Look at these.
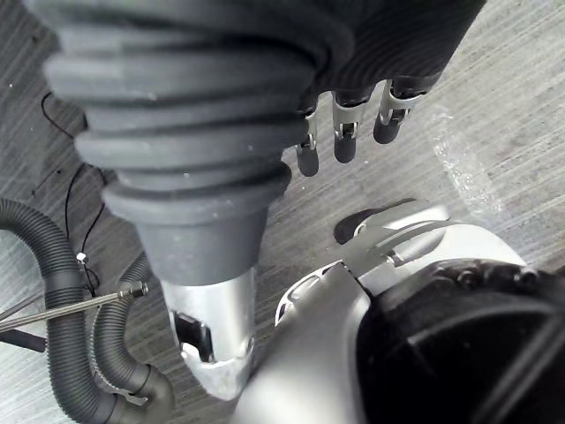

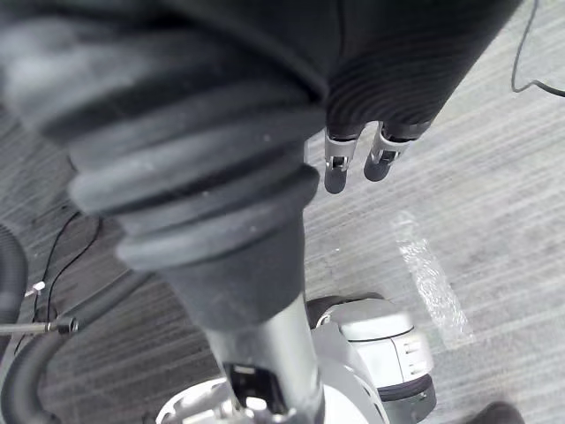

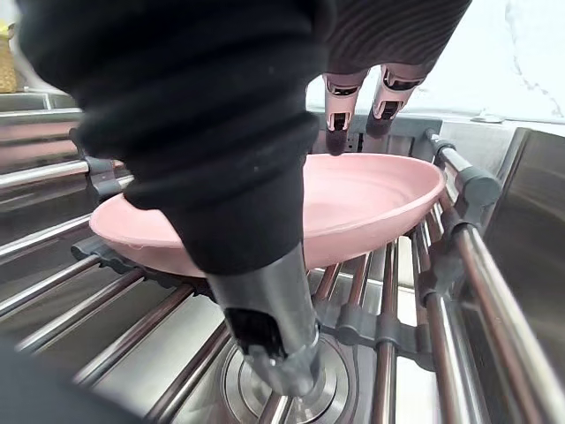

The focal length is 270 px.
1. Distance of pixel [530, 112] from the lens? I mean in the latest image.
Around 0.343 meters.
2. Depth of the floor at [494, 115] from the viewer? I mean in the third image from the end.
Around 0.511 meters.
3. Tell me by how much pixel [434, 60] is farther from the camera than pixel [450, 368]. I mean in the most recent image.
Around 0.035 meters.
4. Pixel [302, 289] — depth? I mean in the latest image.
Around 0.069 meters.
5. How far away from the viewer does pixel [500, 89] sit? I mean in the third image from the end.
Around 0.504 meters.
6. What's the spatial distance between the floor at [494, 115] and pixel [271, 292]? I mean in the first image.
Around 0.600 meters.
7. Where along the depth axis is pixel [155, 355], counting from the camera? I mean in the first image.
Around 0.790 meters.
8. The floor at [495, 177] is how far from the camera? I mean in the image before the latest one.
Around 0.537 meters.
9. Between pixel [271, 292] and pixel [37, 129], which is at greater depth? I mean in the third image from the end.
Pixel [37, 129].
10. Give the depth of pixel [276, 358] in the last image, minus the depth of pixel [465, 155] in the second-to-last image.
-0.487 meters.
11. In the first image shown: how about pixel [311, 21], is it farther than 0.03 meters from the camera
Yes.
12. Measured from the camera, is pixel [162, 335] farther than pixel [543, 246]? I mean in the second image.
Yes.
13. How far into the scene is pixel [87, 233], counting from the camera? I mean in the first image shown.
Around 0.801 meters.
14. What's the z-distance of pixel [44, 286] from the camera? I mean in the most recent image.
Around 0.149 meters.
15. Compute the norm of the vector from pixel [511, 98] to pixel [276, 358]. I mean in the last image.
Around 0.458 meters.
